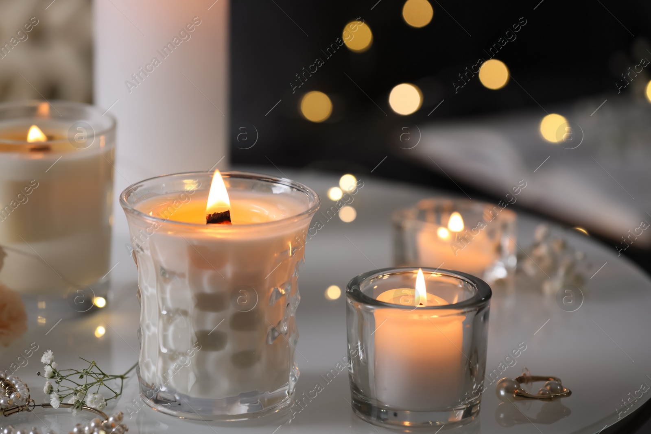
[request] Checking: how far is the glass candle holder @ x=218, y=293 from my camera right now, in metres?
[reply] It's 0.41 metres away.
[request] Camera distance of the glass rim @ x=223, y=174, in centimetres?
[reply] I'd say 47 centimetres.
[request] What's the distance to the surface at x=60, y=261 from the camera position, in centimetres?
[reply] 51 centimetres, roughly.
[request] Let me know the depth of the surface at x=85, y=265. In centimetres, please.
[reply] The camera is 52 centimetres from the surface at x=85, y=265.
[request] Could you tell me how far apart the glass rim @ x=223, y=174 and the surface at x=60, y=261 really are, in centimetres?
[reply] Just about 10 centimetres.
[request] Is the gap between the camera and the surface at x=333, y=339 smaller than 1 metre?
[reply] Yes
